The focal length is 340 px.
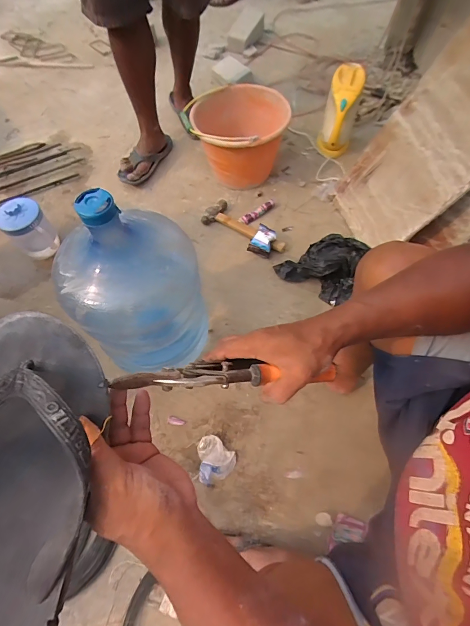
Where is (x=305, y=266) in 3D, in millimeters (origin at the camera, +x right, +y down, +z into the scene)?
(199, -132, 953)

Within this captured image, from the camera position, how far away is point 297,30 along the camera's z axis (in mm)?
1724

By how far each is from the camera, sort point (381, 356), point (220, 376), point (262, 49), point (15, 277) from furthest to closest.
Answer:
point (262, 49), point (15, 277), point (381, 356), point (220, 376)

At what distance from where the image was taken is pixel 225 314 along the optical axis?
977mm

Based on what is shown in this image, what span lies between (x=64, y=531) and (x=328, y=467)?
699 mm

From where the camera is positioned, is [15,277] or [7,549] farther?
[15,277]

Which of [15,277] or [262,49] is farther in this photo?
[262,49]

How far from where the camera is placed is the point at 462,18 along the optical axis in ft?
4.186

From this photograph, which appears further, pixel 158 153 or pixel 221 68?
pixel 221 68

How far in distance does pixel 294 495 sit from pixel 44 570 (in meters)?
0.652

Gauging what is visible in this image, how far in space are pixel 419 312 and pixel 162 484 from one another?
29.8 centimetres

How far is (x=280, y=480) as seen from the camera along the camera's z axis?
0.783m

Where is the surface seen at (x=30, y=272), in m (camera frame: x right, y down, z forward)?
(-0.670, -0.134, 1.109)

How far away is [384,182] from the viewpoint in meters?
0.965

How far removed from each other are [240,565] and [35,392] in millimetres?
196

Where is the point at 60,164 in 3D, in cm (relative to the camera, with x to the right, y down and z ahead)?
(-67.7, -57.9, 131.7)

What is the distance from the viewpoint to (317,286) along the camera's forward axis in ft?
3.318

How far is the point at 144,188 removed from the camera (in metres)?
1.225

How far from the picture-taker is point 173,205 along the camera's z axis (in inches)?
46.93

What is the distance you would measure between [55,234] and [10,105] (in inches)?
39.05

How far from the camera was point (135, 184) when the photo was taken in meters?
1.215

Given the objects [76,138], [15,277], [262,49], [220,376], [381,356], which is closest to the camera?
[220,376]

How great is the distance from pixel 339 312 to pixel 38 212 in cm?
98.1
